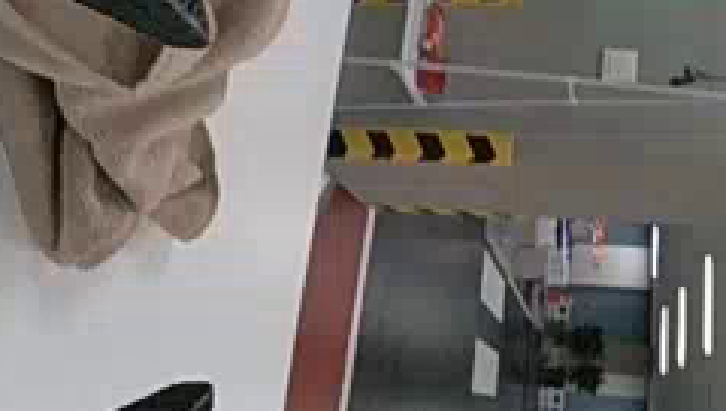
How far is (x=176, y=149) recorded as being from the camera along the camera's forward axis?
1.341 ft

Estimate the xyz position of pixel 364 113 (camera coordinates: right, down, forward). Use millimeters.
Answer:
(15, -346, 2506)

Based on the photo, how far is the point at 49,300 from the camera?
39.1 centimetres

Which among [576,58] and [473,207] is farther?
[473,207]

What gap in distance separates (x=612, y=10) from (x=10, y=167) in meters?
2.395

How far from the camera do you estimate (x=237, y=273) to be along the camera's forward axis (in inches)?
22.72

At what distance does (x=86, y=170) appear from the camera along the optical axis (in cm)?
36.4

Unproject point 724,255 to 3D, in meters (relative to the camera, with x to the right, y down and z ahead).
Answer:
(4.246, 0.589, 7.151)

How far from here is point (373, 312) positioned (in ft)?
11.576

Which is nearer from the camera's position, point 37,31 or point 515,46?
point 37,31

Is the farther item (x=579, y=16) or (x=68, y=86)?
(x=579, y=16)

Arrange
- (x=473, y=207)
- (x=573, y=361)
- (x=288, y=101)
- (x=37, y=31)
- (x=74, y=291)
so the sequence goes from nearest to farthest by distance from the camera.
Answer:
(x=37, y=31) → (x=74, y=291) → (x=288, y=101) → (x=473, y=207) → (x=573, y=361)

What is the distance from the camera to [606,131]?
7.313ft

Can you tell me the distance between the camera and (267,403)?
0.638 m

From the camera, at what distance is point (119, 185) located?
0.374 meters

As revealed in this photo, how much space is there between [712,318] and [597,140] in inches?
261.46

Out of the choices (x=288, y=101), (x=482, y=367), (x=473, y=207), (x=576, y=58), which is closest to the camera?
(x=288, y=101)

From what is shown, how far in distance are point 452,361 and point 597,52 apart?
12.296ft

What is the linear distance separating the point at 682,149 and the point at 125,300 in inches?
82.65

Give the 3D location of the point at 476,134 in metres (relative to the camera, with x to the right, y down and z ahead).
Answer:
(0.420, -0.260, 2.380)

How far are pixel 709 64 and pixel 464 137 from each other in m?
0.918

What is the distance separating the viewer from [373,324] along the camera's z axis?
3.537 metres

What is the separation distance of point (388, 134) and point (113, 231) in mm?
2141
